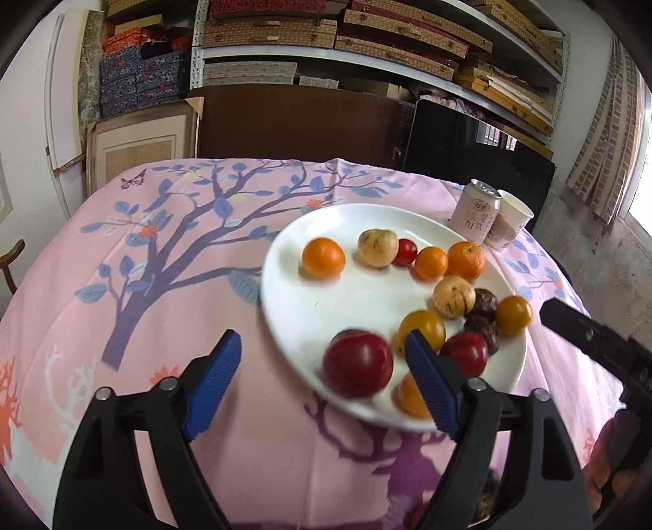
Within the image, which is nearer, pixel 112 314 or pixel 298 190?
pixel 112 314

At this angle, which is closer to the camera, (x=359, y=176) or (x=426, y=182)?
(x=359, y=176)

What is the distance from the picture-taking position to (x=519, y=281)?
0.282 meters

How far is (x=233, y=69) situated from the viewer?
74.4cm

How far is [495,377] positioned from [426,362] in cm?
13.3

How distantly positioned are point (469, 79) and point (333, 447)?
4.240ft

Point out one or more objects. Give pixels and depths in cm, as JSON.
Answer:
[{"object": "dark red plum", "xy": [357, 364], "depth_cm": 11.7}]

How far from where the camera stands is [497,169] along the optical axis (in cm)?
92.1

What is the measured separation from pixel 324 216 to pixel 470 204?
21.5cm

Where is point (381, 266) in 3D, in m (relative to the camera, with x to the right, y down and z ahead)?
(0.059, -0.002, 0.243)

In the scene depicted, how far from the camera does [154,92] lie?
29.39 inches

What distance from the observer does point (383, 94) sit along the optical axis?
864mm

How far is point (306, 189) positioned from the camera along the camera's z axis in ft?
1.202

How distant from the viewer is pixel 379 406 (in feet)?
0.449

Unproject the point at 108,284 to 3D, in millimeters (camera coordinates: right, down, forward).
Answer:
(-219, 17, 187)

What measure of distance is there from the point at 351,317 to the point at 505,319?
141 millimetres

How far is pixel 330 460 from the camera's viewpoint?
124mm

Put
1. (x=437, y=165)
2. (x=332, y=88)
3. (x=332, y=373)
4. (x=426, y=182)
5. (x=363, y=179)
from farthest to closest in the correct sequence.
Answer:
(x=437, y=165) → (x=332, y=88) → (x=426, y=182) → (x=363, y=179) → (x=332, y=373)
